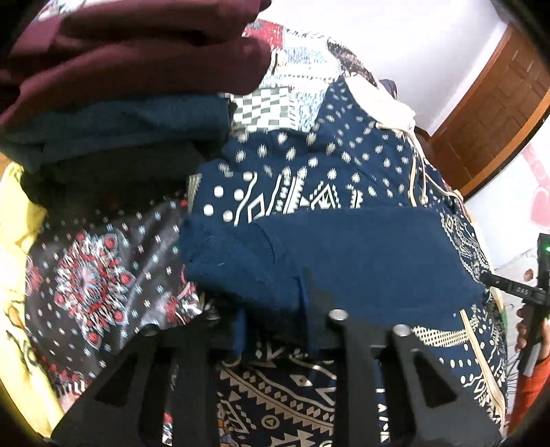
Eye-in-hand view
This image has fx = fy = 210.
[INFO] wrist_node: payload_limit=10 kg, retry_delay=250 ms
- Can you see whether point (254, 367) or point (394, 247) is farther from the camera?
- point (394, 247)
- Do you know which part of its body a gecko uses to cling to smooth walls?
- A gecko clings to smooth walls with its toe pads, which are covered in tiny hair-like structures.
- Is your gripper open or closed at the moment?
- It looks at least partly open, with a gap between its two black fingers.
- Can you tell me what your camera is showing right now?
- I see my black gripper over a heap of dark patterned fabrics and folded cloths, with a plain navy cloth in front of it, a brown door in the background, and a hand holding another black device at the right edge.
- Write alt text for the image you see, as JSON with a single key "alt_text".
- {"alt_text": "Wrist-camera view of a black gripper reaching towards plain navy cloth on a pile of patterned fabrics, with folded maroon and dark cloths at the upper left."}
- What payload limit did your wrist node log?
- The logged payload limit is 10 kg.
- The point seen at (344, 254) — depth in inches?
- 5.9 inches
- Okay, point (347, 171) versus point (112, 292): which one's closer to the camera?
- point (112, 292)
